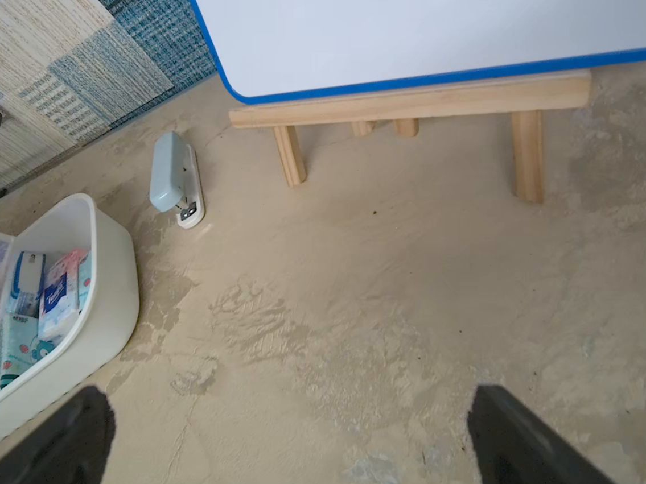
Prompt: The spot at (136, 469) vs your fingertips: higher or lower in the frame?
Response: lower

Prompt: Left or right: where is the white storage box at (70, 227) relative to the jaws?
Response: left

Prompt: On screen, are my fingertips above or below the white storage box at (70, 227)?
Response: below

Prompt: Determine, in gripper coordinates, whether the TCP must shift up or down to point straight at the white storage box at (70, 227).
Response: down

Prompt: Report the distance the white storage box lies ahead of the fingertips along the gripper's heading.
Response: 29.0cm

